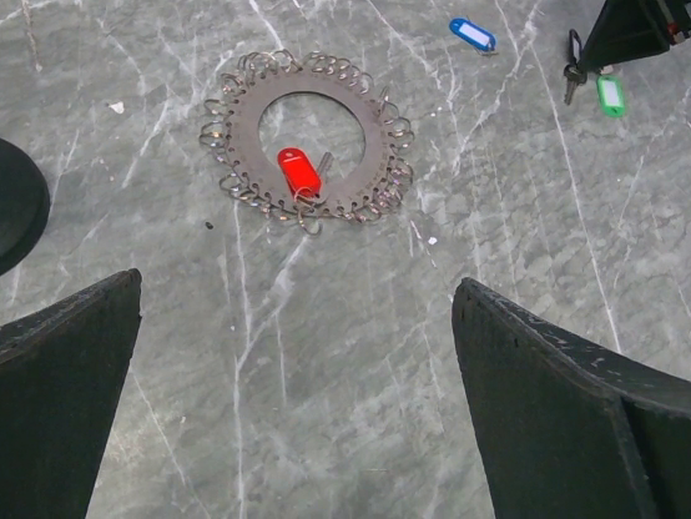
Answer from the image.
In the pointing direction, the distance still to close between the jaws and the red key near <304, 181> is 20 cm.
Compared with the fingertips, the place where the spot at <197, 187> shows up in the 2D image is higher.
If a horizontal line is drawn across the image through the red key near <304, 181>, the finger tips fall below it.
